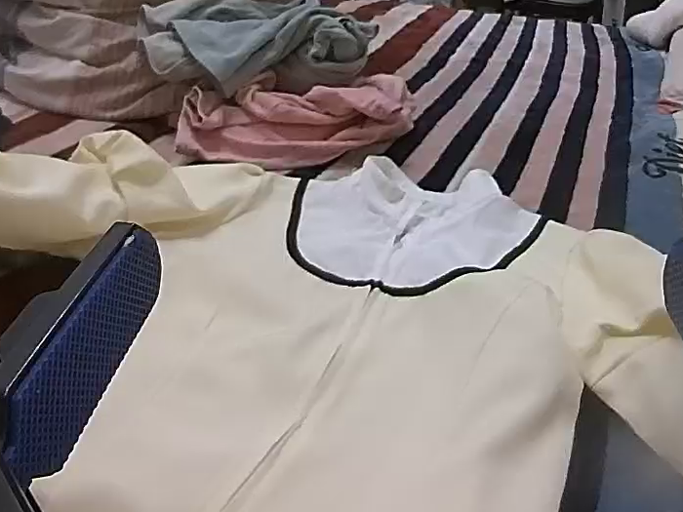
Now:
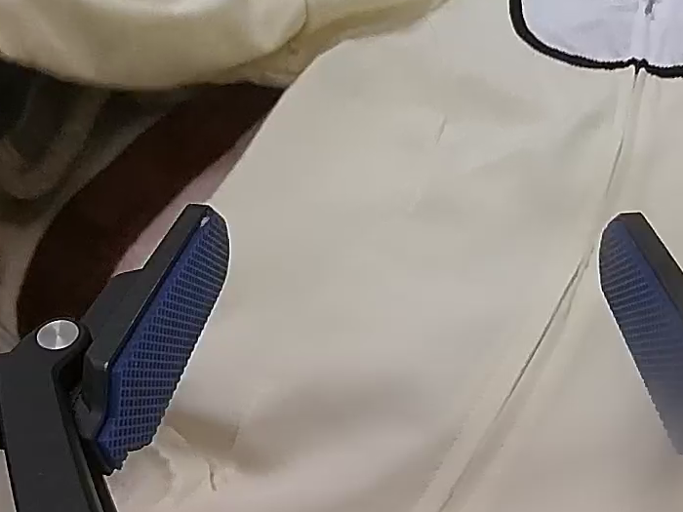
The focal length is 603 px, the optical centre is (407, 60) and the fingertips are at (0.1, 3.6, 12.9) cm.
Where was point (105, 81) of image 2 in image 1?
out of view
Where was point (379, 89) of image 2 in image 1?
[170, 284]
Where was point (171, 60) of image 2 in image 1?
[19, 230]
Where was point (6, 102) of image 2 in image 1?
out of view
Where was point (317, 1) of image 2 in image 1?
[135, 208]
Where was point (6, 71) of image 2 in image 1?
out of view
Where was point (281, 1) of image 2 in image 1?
[108, 203]
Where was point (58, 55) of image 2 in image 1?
out of view
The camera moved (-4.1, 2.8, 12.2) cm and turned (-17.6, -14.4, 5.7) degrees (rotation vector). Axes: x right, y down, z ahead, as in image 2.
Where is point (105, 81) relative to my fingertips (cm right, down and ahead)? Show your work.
Same point in image 1: out of view, so can't triangulate
Estimated depth ~ 30.7 cm
Right of the camera ~ -16.9 cm
Down from the camera ~ 1.2 cm
Offset = (right, down, depth) - fingertips = (-16.9, 1.2, 30.7) - (0.1, 3.6, 12.9) = (-17.0, -2.4, 17.8) cm
If I closed now, would that point be between the fingertips? no
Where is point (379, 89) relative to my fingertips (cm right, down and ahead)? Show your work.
Same point in image 1: (170, 284)
Lens distortion: too large to triangulate
Estimated depth ~ 36.0 cm
Right of the camera = (x - centre x) * depth / focal length = (379 - 407) * 36.0 / 603 = -1.7 cm
Down from the camera = (y - centre y) * depth / focal length = (89 - 60) * 36.0 / 603 = 1.7 cm
Offset = (right, down, depth) - fingertips = (-1.7, 1.7, 36.0) - (0.1, 3.6, 12.9) = (-1.8, -1.9, 23.1) cm
If I closed now, would that point be between the fingertips? no
